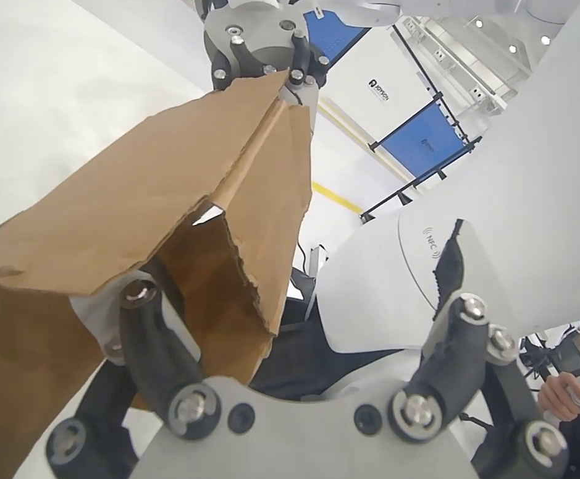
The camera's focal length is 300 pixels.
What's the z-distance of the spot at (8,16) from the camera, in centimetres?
33.6
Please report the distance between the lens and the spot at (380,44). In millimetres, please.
2910
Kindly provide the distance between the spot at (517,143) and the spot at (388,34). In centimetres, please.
340.6
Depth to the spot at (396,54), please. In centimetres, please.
299.3
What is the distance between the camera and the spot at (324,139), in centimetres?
282.2
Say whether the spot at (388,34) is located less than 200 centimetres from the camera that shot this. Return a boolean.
False
